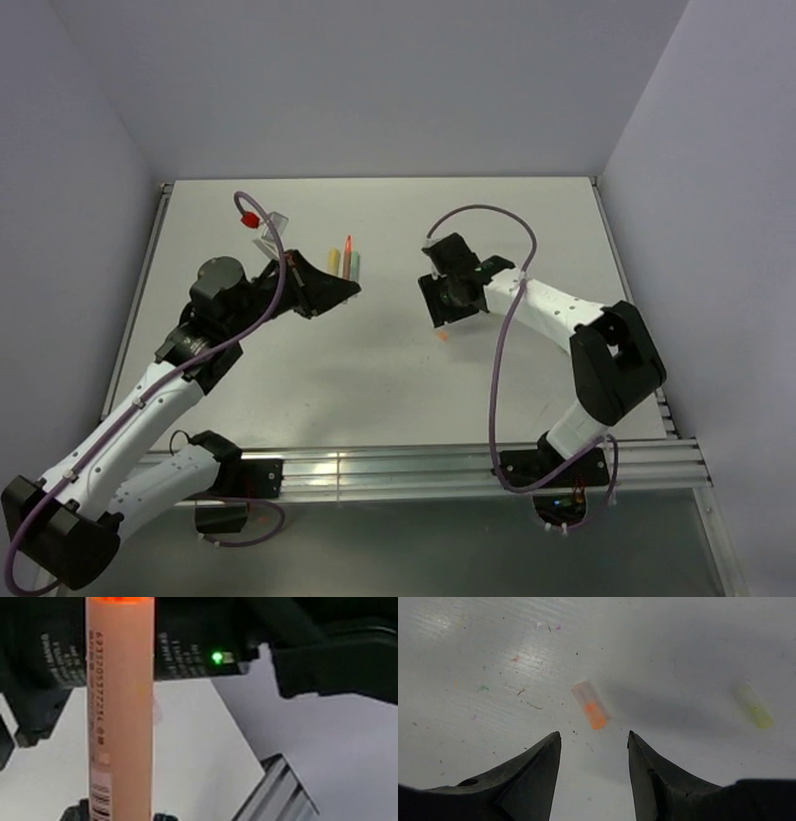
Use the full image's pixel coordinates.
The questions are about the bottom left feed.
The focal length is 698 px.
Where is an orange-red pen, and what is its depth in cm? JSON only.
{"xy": [120, 668], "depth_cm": 10.9}
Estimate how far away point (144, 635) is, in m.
0.109
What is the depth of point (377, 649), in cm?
27.0
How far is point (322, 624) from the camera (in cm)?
27.6
